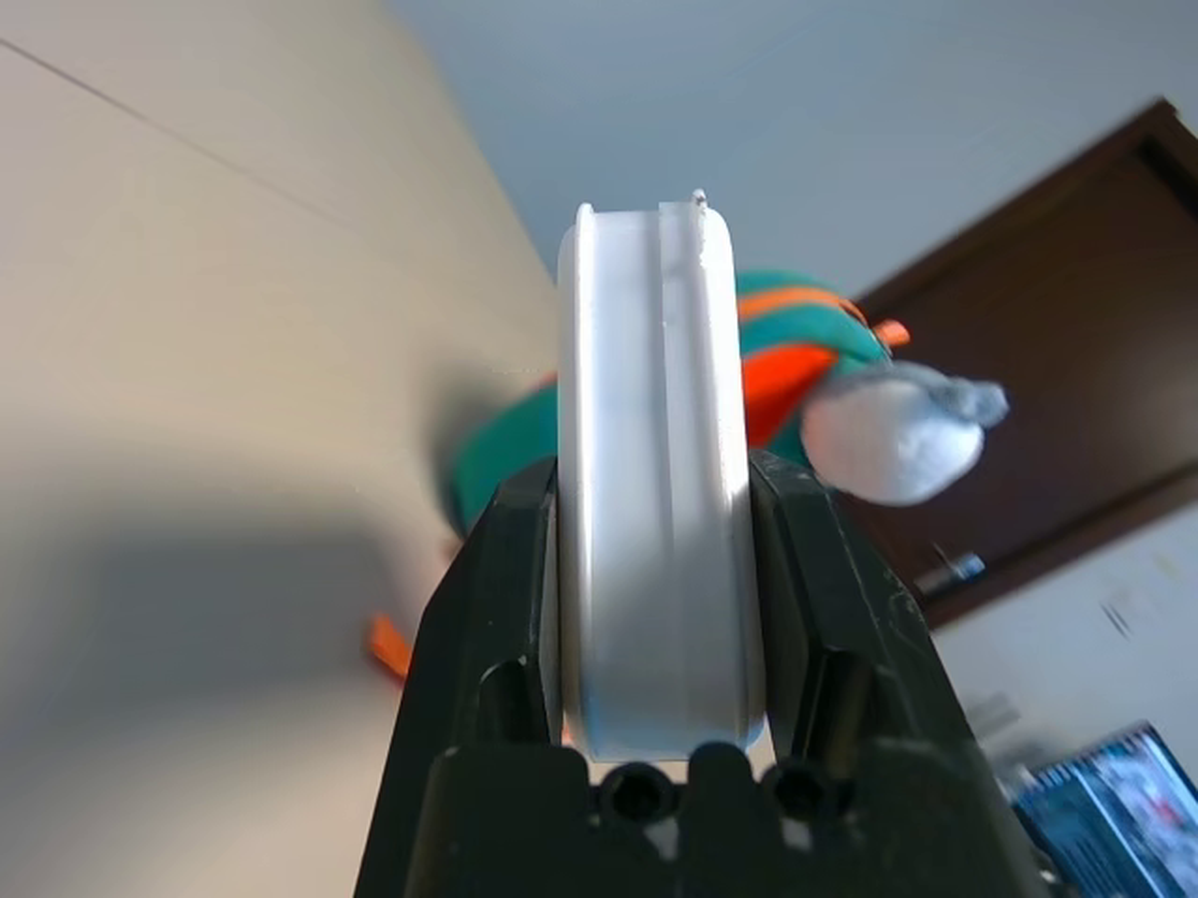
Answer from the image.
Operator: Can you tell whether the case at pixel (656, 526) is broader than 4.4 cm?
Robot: No
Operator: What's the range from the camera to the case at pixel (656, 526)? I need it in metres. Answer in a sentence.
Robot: The depth of the case at pixel (656, 526) is 0.109 m.
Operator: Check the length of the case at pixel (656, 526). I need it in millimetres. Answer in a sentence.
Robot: Judging from the image, the case at pixel (656, 526) is about 86 mm long.
